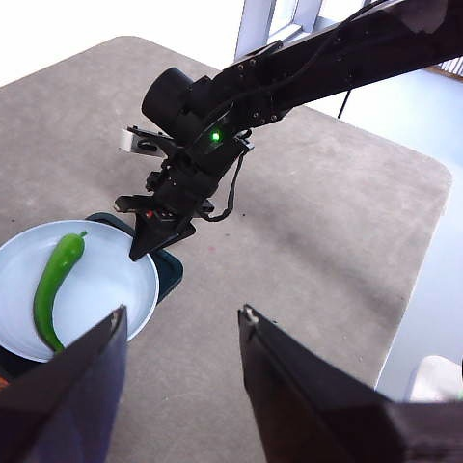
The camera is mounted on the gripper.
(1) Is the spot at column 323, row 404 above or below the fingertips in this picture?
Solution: The spot at column 323, row 404 appears below the fingertips in the picture.
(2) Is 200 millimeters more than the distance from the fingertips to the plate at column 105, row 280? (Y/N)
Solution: N
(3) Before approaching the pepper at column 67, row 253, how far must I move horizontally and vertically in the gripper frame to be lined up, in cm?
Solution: Shift 14.9 centimeters to the left and 14.7 centimeters down.
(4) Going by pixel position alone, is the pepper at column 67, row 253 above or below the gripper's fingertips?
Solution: The pepper at column 67, row 253 appears above the gripper's fingertips in the picture.
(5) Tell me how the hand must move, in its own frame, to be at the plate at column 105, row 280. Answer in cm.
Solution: The fingertips will meet the plate at column 105, row 280 after a gripper-frame move of 9.9 centimeters to the left, 17.7 centimeters down and 37.9 centimeters forward.
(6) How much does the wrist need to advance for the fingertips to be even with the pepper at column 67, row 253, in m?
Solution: That'd be 0.395 meters.
